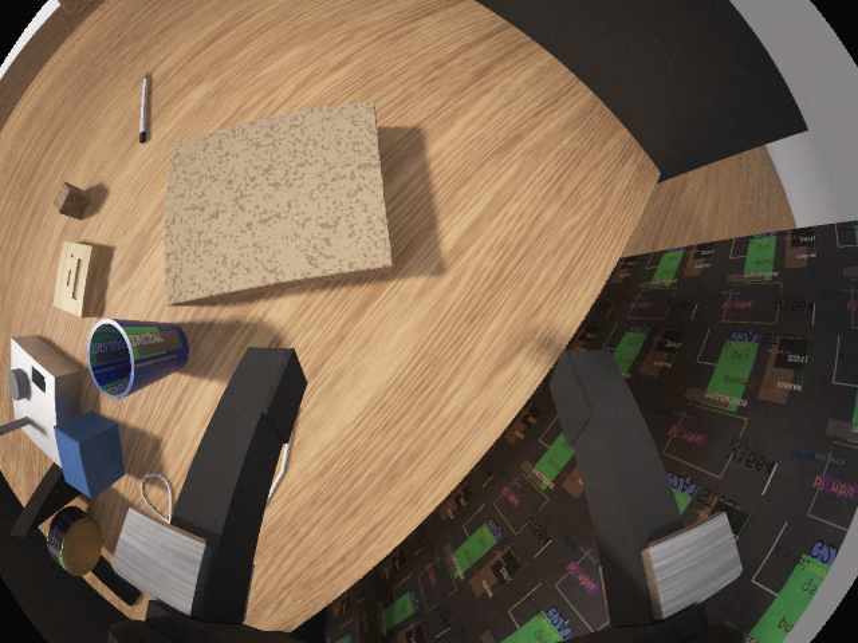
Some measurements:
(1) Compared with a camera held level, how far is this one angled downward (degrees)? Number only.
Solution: 78
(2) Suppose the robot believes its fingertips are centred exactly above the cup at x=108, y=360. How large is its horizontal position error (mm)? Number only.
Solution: 182
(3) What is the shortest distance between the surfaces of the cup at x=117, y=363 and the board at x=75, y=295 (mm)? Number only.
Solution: 86
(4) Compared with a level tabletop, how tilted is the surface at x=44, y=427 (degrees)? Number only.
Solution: 0
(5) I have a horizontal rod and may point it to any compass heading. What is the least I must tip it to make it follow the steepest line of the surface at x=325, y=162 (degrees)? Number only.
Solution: 0
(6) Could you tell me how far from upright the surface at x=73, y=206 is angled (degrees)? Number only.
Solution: 0
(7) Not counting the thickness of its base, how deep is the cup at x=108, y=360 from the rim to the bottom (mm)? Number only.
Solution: 69
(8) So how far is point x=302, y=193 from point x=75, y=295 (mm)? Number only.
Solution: 249
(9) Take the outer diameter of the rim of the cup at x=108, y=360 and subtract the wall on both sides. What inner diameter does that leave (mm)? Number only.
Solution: 44
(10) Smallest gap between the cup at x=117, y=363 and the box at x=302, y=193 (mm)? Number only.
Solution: 18
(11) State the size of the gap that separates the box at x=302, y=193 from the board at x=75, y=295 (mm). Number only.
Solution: 106
